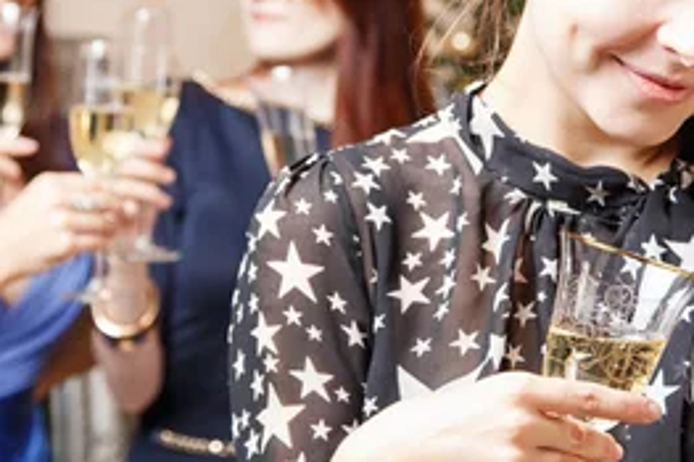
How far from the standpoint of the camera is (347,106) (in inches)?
98.6

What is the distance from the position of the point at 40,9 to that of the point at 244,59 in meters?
1.10

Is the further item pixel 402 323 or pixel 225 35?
pixel 225 35

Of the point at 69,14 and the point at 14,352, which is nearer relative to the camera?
the point at 14,352

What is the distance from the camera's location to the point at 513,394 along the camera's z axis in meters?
0.96

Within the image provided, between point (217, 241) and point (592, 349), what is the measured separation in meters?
1.60

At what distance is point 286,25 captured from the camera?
100 inches

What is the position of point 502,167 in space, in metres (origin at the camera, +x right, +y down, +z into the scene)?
(0.13, -0.05, 1.28)

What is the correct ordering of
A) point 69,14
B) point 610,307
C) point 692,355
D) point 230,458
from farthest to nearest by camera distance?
point 69,14, point 230,458, point 692,355, point 610,307

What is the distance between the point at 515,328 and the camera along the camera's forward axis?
1234 mm

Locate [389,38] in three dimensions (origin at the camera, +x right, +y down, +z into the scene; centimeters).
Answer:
(7, -32, 253)

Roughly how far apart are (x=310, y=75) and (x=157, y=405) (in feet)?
1.99

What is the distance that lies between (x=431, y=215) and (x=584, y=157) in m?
0.14

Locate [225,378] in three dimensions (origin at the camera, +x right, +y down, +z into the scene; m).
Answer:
(-0.20, 0.24, 2.50)

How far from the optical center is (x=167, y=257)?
2226 millimetres

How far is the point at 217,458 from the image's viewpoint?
2508 millimetres

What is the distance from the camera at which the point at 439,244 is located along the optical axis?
4.13 feet

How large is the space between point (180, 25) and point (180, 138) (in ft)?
3.47

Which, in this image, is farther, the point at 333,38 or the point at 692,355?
the point at 333,38

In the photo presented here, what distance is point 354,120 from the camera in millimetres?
2499

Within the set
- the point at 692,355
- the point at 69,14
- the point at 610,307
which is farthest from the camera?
the point at 69,14

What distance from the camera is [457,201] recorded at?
1273 mm

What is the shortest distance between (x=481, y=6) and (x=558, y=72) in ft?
0.98
